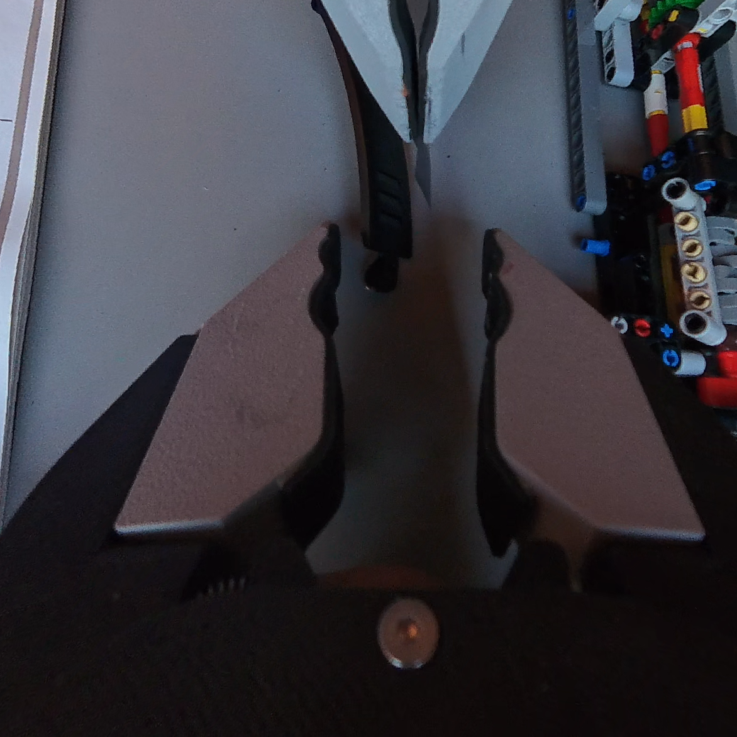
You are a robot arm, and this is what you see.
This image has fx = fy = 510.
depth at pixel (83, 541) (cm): 7.0
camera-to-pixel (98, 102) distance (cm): 14.2
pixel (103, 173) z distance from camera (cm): 14.1
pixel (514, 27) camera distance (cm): 17.1
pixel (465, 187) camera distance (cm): 16.1
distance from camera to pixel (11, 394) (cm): 13.1
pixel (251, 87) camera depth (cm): 15.0
